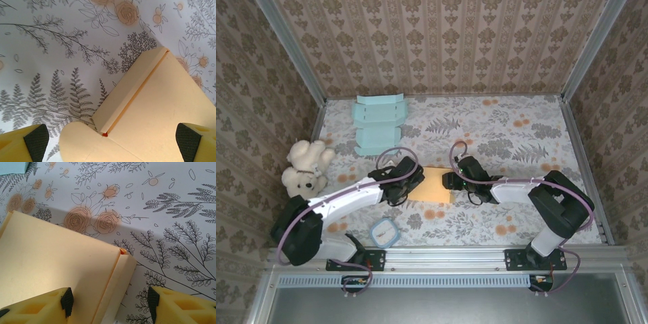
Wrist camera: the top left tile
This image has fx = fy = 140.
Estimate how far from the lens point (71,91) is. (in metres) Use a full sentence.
Along the camera's viewing axis, point (71,91) is 0.145 m out.
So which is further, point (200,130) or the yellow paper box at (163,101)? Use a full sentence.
Given point (200,130) and the yellow paper box at (163,101), the farther one from the lens is the yellow paper box at (163,101).
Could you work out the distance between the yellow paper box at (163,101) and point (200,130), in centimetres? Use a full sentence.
The real-world distance between the yellow paper box at (163,101) and point (200,130) is approximately 5.7 cm.
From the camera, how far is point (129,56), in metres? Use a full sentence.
From where the picture was taken, point (129,56) is about 0.163 m away.
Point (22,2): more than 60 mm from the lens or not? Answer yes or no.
yes
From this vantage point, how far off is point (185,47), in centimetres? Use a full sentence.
From where the picture was taken, point (185,47) is about 19.2 cm away.
